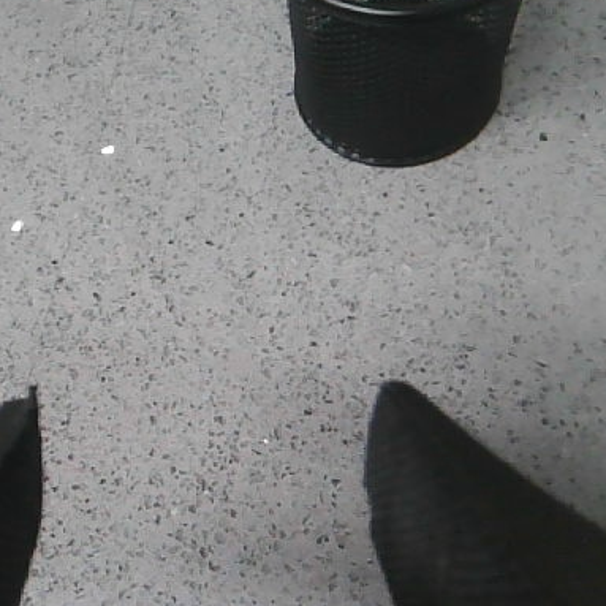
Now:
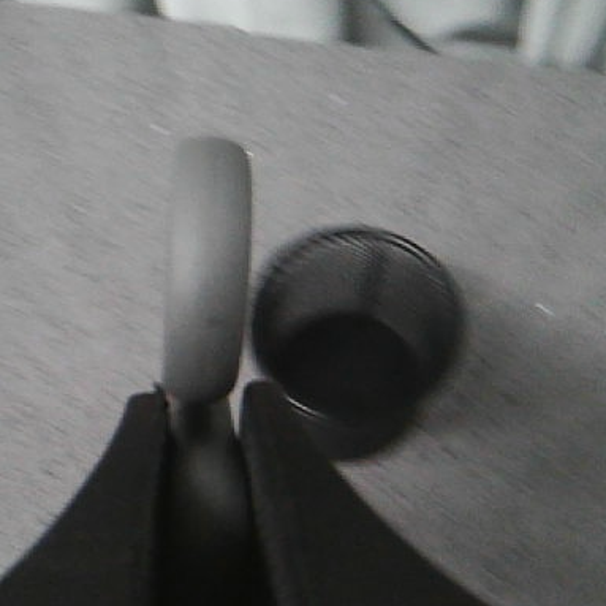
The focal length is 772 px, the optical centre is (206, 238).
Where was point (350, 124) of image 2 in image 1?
out of view
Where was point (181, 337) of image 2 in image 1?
moved
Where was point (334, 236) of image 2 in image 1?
out of view
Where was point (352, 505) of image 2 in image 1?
on the gripper
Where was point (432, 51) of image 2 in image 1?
out of view
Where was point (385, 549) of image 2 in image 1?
on the gripper
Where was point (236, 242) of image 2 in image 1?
moved
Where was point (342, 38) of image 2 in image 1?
out of view
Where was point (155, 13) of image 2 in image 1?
out of view
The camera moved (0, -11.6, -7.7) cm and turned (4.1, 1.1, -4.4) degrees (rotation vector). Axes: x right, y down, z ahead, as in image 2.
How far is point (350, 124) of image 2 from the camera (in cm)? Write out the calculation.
Same point in image 1: out of view, so can't triangulate
Depth ≈ 48.3 cm
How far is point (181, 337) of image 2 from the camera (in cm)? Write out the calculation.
Same point in image 1: it moved, so can't triangulate
Depth ≈ 9.4 cm
